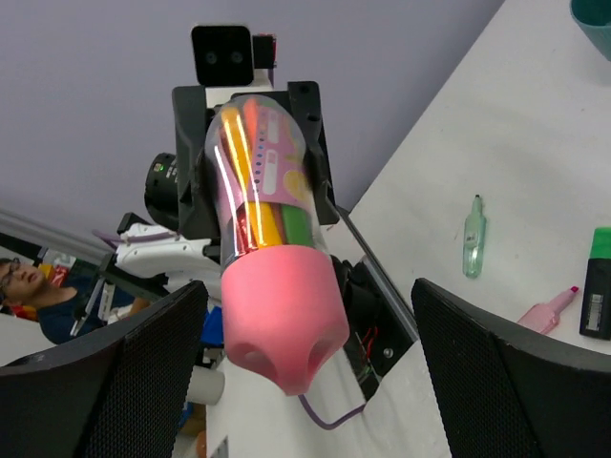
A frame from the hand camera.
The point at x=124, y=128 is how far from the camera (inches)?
25.0
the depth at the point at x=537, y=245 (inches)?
16.4
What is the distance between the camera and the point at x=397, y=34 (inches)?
26.3
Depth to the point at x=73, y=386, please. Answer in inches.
2.6
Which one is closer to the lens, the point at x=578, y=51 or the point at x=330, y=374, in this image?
point at x=578, y=51
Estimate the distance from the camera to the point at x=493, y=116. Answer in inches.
21.6
